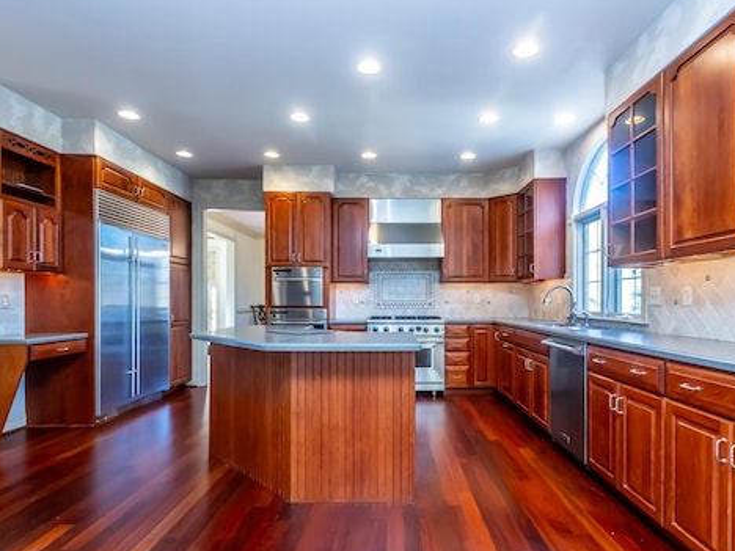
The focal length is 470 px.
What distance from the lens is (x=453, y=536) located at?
2.15m

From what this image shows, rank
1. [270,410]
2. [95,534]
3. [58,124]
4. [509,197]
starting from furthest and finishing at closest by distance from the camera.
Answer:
[509,197], [58,124], [270,410], [95,534]

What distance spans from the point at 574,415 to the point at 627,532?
3.12ft

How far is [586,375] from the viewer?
2.85m

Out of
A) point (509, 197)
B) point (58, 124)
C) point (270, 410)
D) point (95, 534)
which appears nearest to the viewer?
point (95, 534)

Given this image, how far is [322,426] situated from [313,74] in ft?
7.74

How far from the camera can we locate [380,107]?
3.89 metres

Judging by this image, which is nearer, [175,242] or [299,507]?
[299,507]

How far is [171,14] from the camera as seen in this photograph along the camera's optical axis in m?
2.71

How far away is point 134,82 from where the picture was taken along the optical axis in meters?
3.59

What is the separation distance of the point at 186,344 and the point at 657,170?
17.8 feet

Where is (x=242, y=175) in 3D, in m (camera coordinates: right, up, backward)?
(-1.55, 1.26, -6.12)

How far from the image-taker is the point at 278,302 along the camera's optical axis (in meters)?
5.54

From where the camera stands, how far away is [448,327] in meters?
5.38

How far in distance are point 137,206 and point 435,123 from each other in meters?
3.14

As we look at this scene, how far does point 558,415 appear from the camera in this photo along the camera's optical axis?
3.29 metres

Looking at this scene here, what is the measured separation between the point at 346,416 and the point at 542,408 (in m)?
1.89

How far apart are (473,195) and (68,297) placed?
14.4 feet

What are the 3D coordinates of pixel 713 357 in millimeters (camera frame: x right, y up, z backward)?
(1376, -324, -1737)

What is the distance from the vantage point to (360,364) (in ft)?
8.60

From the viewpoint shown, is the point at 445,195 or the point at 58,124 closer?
the point at 58,124

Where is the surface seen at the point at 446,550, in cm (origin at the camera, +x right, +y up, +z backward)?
(36, -125, -203)
